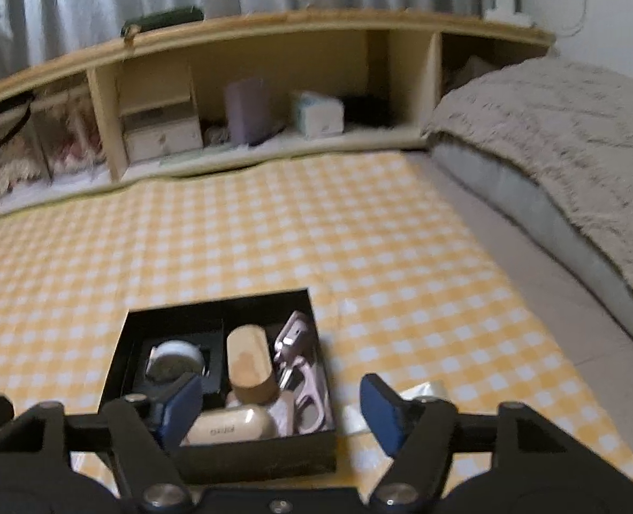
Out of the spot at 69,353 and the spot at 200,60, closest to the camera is the spot at 69,353.
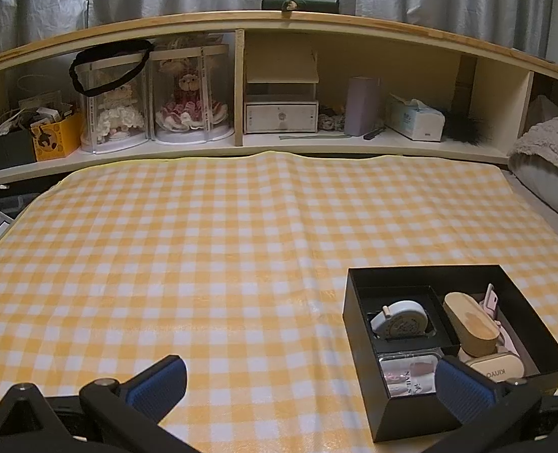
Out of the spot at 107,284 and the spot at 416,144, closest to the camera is the spot at 107,284.
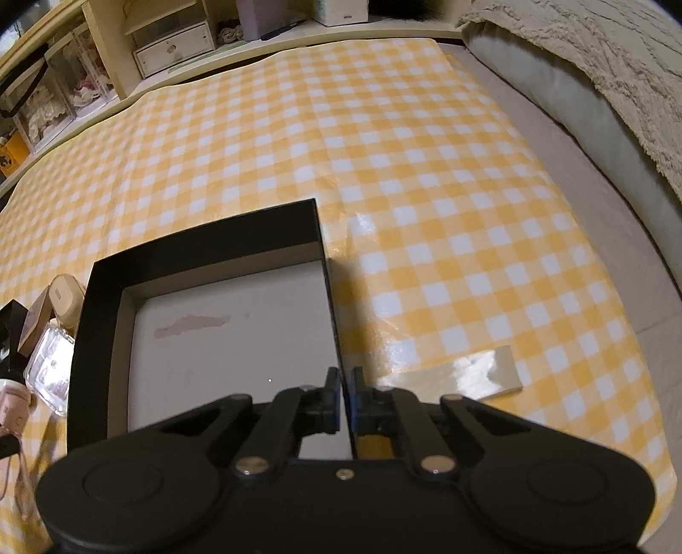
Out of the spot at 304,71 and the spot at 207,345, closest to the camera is the spot at 207,345.
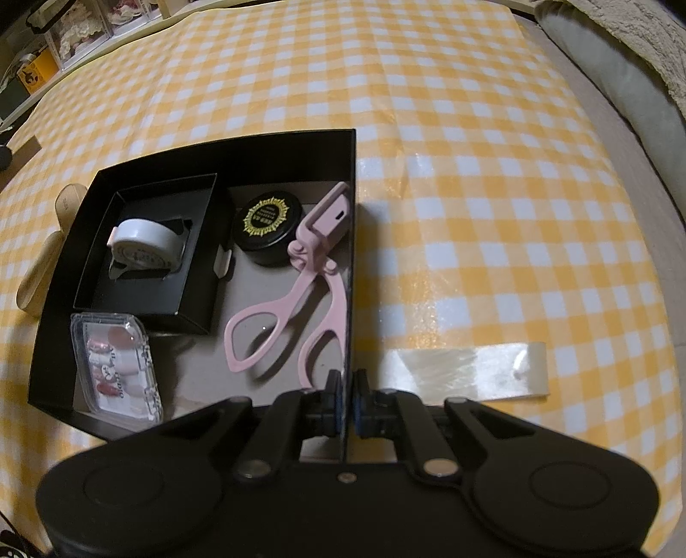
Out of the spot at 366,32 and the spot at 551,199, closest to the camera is the spot at 551,199.
